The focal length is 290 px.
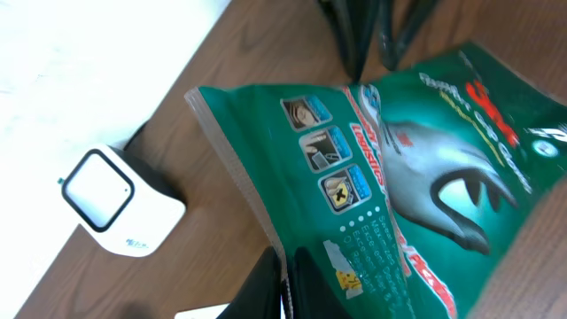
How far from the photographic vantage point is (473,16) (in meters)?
0.32

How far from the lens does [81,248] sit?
453mm

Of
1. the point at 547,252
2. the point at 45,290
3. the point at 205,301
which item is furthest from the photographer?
the point at 45,290

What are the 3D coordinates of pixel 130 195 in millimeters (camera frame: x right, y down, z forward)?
(-181, 41, 330)

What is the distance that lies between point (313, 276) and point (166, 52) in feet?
1.51

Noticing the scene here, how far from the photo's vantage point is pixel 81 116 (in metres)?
0.40

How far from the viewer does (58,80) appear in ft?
1.16

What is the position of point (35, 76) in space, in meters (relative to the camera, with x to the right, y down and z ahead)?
(-0.305, -0.101, 0.344)

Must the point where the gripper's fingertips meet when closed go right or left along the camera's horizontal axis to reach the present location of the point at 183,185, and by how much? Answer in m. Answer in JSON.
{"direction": "left", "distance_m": 0.149}

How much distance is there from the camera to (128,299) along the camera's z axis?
1.242ft

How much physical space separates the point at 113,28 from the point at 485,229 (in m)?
0.47

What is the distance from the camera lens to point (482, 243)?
0.22 meters

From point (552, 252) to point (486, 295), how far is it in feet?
0.20

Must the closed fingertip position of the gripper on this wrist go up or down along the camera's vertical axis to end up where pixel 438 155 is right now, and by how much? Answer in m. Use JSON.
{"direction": "up", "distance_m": 0.038}

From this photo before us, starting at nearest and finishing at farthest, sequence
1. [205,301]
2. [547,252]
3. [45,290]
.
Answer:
[547,252] < [205,301] < [45,290]

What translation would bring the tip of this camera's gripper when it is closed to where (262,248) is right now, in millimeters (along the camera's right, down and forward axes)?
(-28, 68, 236)

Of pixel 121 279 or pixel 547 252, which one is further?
pixel 121 279

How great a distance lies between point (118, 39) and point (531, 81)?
47.8cm

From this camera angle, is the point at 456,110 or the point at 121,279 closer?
the point at 456,110

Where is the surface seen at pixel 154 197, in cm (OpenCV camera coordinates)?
(-15.4, 4.3, 33.3)

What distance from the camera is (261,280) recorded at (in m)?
0.07

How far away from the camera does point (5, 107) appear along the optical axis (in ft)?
1.10

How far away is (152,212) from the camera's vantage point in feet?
1.11

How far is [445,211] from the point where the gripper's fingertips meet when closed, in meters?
0.19

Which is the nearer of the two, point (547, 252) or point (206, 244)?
point (547, 252)

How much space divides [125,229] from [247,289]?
32.1 centimetres

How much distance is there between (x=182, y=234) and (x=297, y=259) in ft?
1.12
